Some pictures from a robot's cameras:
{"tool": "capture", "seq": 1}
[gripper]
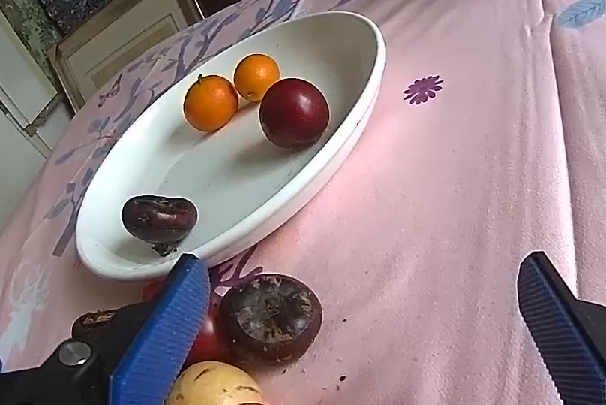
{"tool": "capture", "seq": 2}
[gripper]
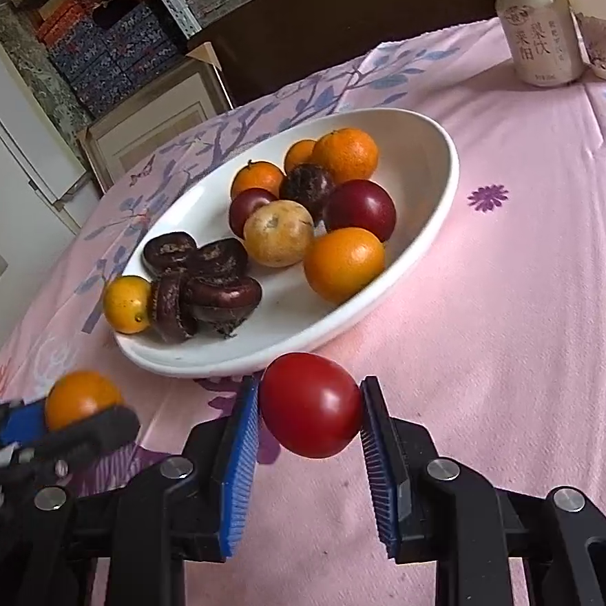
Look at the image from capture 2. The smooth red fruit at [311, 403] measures 3 cm across.
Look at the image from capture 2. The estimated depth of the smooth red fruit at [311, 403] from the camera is 11 cm.
